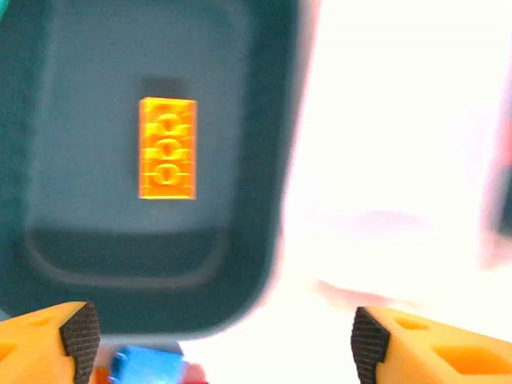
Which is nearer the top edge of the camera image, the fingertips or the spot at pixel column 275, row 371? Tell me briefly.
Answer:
The fingertips are closer to the top edge than the spot at pixel column 275, row 371.
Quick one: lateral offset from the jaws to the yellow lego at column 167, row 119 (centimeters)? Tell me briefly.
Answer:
Probably 3.8 cm to the left.
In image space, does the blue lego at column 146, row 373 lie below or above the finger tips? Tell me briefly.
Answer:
In the image, the blue lego at column 146, row 373 is below the finger tips.
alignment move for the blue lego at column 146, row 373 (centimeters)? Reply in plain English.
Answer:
Needs 4.9 cm to the left and 13.5 cm down to point at the blue lego at column 146, row 373.
